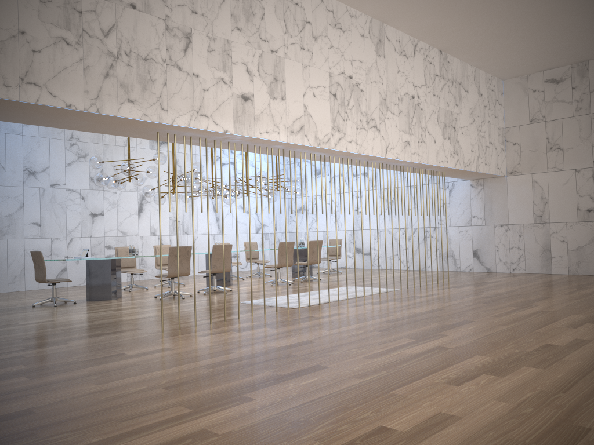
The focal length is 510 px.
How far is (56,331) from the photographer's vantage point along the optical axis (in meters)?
6.52

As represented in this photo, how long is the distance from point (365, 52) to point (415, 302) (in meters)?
4.41

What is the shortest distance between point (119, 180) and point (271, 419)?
7845 millimetres

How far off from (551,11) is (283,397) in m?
8.82

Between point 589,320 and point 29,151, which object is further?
point 29,151

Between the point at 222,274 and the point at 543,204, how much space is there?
8004 millimetres

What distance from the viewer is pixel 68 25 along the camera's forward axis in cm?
530

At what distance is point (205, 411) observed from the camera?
3351mm

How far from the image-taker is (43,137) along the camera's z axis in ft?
41.9

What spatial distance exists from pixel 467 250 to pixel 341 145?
713 cm

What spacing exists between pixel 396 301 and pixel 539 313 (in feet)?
7.49

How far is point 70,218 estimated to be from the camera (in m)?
13.2

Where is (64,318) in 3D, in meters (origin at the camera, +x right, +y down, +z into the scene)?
(-3.43, 1.43, 7.59)

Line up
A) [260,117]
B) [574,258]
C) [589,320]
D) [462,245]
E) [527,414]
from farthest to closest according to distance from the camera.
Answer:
[462,245], [574,258], [260,117], [589,320], [527,414]

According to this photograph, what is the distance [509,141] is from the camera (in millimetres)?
13250

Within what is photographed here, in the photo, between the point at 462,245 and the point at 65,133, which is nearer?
the point at 65,133

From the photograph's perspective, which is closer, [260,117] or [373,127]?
[260,117]

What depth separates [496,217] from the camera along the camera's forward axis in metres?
13.5

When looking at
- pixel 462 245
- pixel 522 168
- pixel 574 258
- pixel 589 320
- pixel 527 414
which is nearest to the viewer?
pixel 527 414

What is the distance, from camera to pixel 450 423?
3010 millimetres

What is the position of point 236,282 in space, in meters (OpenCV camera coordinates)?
(-1.52, 1.50, 12.89)

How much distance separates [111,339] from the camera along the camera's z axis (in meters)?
5.91

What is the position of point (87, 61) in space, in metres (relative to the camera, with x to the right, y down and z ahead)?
(-2.21, -1.70, 5.43)
